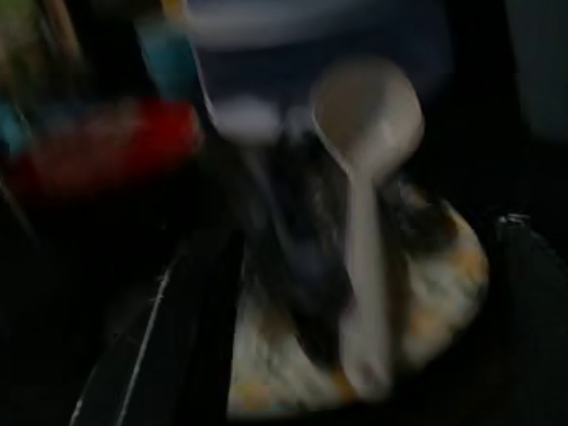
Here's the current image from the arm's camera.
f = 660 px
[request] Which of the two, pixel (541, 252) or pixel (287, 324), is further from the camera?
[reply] Depth comparison of pixel (541, 252) and pixel (287, 324): the farther is pixel (287, 324).
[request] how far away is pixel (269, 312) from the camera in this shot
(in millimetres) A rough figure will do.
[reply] Seen from the camera, pixel (269, 312) lies at a depth of 319 mm.
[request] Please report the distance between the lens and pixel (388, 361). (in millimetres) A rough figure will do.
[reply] Pixel (388, 361) is at a depth of 260 mm.
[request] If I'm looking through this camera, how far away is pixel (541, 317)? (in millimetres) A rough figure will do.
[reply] From where the picture was taken, pixel (541, 317) is about 92 mm away.
